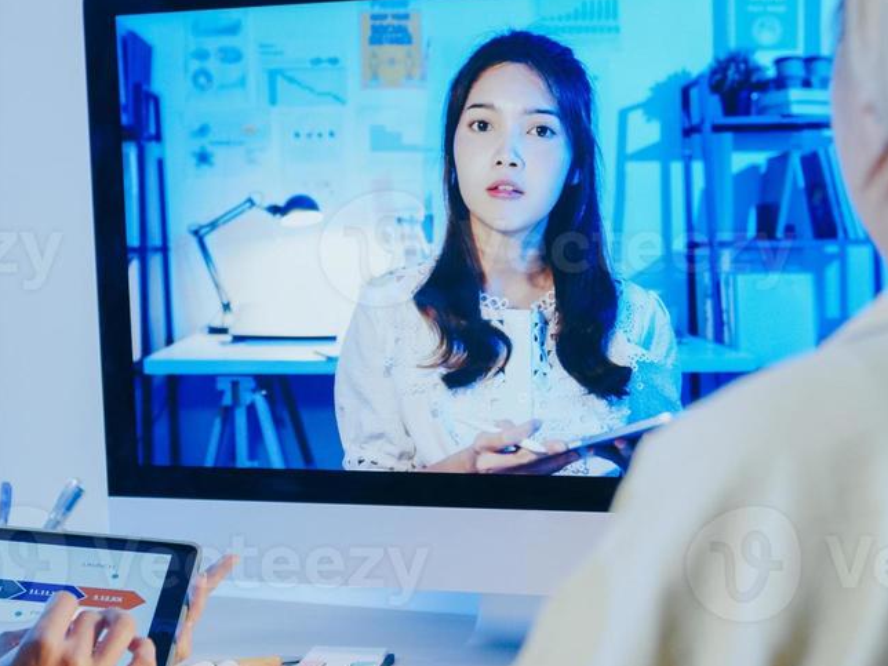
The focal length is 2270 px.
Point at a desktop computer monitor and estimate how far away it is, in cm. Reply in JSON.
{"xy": [452, 241], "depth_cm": 165.4}
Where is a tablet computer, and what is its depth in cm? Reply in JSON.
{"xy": [15, 589], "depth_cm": 160.7}
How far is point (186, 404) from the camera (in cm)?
175.2
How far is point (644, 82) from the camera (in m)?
1.602
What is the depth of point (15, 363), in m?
2.159
